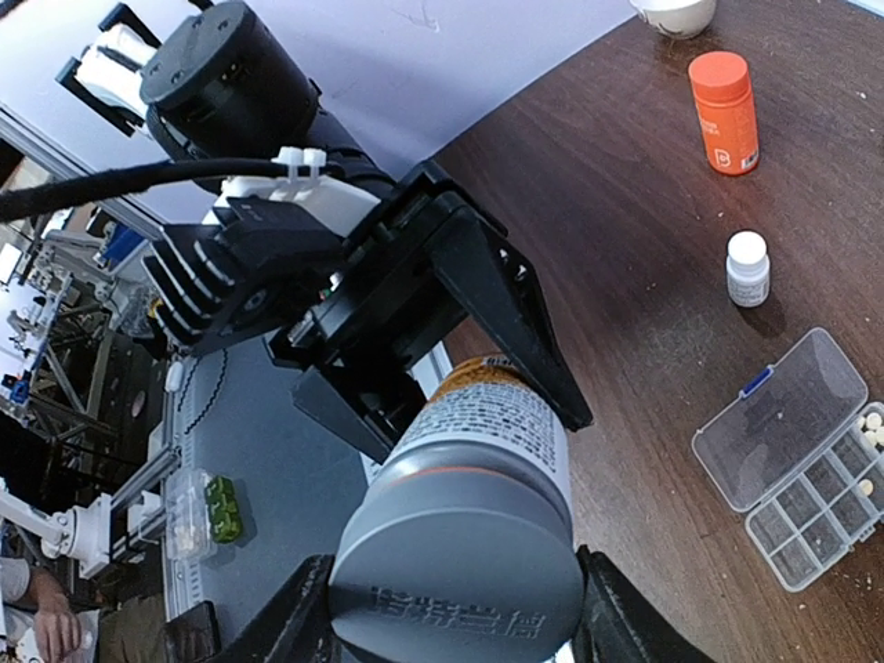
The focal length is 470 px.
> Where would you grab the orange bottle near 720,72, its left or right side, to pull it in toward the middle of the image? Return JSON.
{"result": "left"}
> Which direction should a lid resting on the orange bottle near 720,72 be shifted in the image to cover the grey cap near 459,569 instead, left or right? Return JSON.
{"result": "left"}
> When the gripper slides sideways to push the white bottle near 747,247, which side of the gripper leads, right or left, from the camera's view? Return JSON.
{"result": "right"}
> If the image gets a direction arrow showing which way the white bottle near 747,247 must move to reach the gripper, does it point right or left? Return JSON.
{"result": "left"}
